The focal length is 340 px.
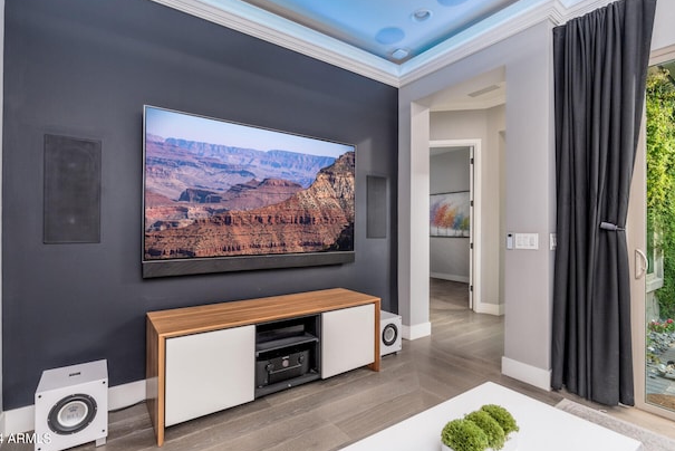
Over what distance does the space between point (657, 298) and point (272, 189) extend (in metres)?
2.76

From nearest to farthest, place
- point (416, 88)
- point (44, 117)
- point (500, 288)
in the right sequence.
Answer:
point (44, 117), point (416, 88), point (500, 288)

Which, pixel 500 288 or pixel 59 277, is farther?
pixel 500 288

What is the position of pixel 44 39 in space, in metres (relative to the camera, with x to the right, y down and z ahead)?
(-1.73, -1.09, 1.96)

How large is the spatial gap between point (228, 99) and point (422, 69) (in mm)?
1979

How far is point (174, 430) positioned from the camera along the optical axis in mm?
1982

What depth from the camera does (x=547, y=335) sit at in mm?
2542

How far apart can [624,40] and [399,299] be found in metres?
2.77

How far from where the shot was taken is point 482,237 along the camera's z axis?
16.1 ft

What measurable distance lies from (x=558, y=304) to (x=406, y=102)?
2398 millimetres

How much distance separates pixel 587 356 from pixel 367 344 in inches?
59.6

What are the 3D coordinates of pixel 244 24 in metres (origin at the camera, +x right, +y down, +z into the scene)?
(-0.73, -1.58, 2.65)

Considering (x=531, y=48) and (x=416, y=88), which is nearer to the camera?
(x=531, y=48)

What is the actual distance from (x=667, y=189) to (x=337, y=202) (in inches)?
91.5

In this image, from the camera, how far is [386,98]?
3686 mm

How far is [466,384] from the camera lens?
262 cm

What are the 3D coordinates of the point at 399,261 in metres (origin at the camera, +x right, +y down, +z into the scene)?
(0.67, 0.39, 3.74)

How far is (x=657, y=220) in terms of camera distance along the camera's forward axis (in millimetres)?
2281

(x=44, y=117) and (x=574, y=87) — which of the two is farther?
(x=574, y=87)

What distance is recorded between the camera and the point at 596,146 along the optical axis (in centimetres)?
233

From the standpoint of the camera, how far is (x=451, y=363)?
3004 mm

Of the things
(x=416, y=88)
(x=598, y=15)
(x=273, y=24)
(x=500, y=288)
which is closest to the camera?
(x=598, y=15)

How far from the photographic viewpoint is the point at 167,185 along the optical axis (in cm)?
231
